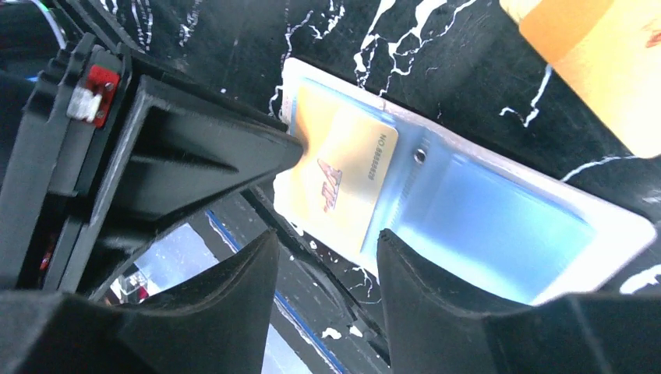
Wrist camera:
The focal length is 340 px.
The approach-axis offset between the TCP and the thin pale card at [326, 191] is 3.6 cm.
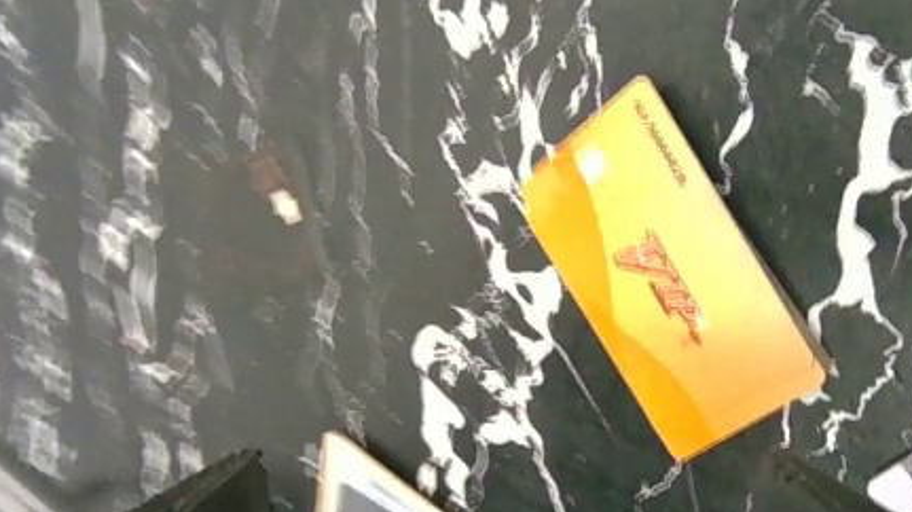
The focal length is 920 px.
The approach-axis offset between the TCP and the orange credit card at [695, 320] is 8.1 cm.
